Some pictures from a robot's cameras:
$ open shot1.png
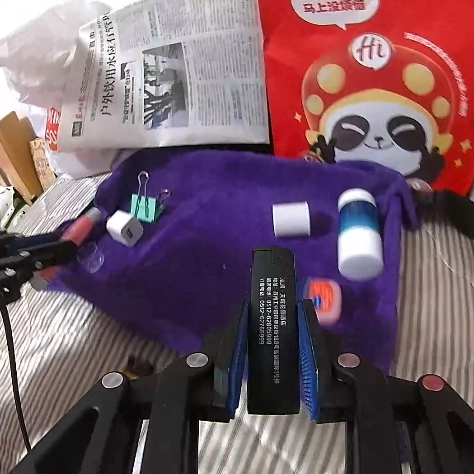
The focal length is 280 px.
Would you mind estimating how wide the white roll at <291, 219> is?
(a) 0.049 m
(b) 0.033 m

(b) 0.033 m

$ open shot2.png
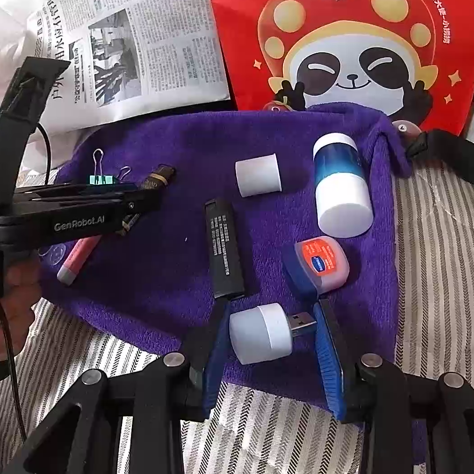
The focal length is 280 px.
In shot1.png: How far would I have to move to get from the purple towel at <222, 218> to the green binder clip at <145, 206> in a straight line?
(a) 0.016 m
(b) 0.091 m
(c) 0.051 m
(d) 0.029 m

(b) 0.091 m

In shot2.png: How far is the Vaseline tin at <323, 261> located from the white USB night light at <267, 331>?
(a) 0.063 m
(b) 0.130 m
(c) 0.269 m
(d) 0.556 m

(a) 0.063 m

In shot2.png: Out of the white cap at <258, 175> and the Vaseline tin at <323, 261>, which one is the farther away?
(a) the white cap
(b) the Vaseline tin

(a) the white cap

